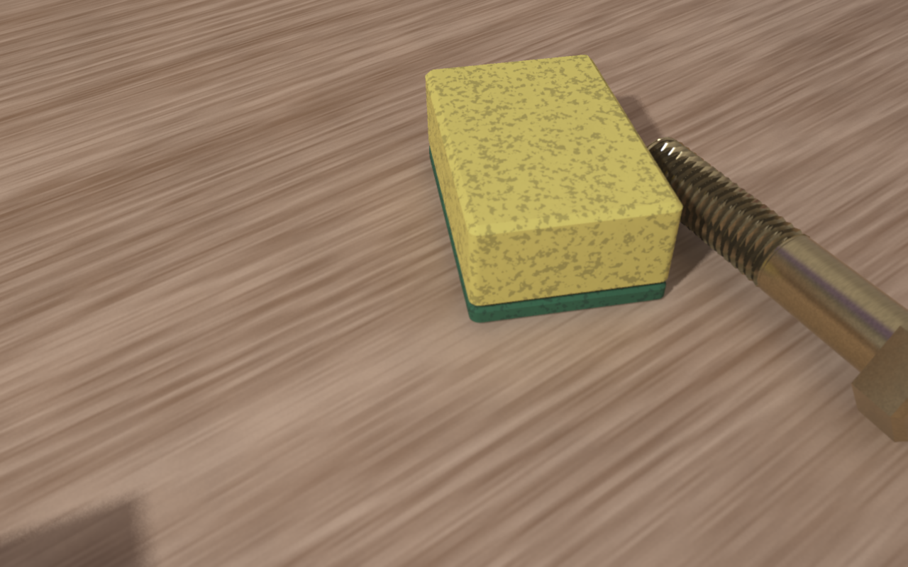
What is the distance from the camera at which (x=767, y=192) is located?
0.28 metres

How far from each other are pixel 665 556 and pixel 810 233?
0.13 meters

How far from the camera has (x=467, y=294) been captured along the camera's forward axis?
0.755ft

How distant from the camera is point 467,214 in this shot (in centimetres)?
21.6

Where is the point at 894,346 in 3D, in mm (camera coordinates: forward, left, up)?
(187, -103, -15)

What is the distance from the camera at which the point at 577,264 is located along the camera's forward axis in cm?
22.3

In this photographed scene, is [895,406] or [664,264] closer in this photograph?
[895,406]

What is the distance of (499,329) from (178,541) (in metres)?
0.10

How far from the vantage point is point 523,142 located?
239mm

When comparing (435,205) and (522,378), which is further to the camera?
(435,205)

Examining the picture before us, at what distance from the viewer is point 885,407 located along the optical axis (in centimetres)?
18.7

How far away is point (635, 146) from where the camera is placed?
23.6 cm

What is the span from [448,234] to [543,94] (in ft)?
0.18

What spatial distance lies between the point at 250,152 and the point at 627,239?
0.508 feet

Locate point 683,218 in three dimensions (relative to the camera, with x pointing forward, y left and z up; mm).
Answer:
(248, -71, 20)

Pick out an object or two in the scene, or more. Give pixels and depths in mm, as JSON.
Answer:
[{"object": "sponge", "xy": [546, 189], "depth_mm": 221}]

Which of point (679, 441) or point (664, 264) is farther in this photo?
point (664, 264)

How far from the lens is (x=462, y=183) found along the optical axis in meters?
0.23
